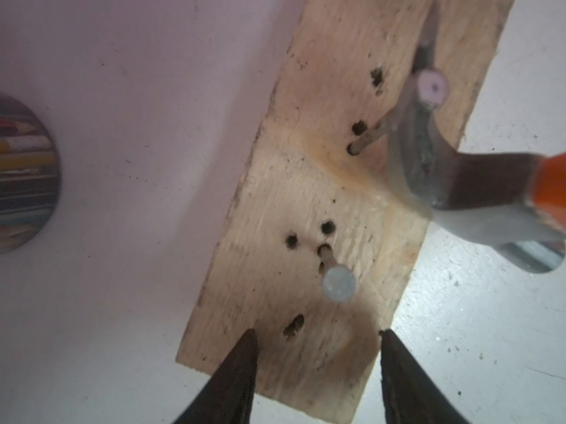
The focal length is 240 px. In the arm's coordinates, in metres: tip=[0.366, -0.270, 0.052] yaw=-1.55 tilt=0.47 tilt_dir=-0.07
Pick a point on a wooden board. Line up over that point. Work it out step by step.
Wooden board: at (300, 191)
Where the gripper would land: (316, 336)
Gap right in the image ≈ -0.007 m
Gap up in the image ≈ 0.056 m
Image right, in the arm's axes = (cos(yaw), sin(yaw)) = (cos(-1.55), sin(-1.55)) = (0.021, -1.000)
Image up, in the arm's axes = (-sin(yaw), cos(yaw)) = (1.000, 0.021)
Move = gap right × image right + gap up × image up = -0.007 × (0.021, -1.000) + 0.056 × (1.000, 0.021) = (0.056, 0.008) m
Goal = tip + move = (0.366, -0.270) + (0.056, 0.008) = (0.422, -0.262) m
Distance to move = √(0.056² + 0.008²) = 0.057 m
Lined up to begin with (within 0.02 m)? 0.057 ≥ 0.02, so no
